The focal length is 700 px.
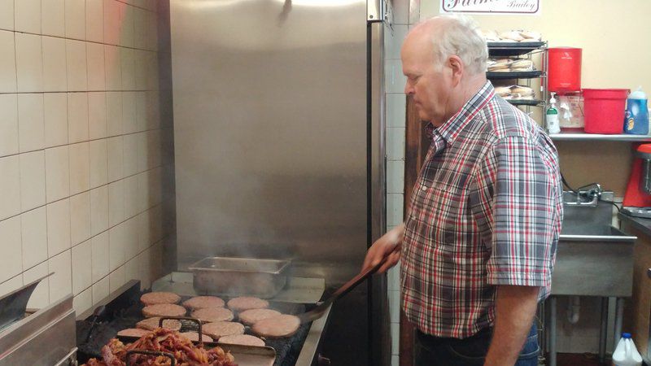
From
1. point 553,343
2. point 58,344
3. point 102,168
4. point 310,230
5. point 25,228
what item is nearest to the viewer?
point 58,344

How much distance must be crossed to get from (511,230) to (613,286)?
2.48 m

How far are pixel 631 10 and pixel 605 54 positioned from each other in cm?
30

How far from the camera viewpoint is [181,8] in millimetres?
2939

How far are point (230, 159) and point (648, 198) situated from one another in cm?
271

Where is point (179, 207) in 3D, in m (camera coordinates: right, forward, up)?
(-0.64, 3.04, -0.11)

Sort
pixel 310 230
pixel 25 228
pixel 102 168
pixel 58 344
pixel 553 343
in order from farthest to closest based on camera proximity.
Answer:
1. pixel 553 343
2. pixel 310 230
3. pixel 102 168
4. pixel 25 228
5. pixel 58 344

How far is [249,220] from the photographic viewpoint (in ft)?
9.84

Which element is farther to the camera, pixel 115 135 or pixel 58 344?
pixel 115 135

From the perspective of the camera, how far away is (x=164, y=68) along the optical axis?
9.81 feet

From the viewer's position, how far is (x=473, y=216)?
186 cm

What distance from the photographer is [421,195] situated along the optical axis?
2049mm

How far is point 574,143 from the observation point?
14.4 ft

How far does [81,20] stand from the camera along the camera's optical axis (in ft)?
7.68

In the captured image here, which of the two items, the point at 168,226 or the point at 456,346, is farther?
the point at 168,226

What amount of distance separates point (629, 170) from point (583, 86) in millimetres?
597

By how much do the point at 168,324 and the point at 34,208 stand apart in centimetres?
59

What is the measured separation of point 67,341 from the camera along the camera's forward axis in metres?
1.61

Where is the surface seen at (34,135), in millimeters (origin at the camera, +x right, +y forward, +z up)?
(-861, 2059, 141)

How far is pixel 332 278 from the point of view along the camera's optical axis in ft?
9.90

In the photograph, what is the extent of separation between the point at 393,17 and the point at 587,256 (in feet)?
5.63

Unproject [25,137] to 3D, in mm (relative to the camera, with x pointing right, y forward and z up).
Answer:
(-867, 2010, 133)

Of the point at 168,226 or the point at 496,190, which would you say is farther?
the point at 168,226
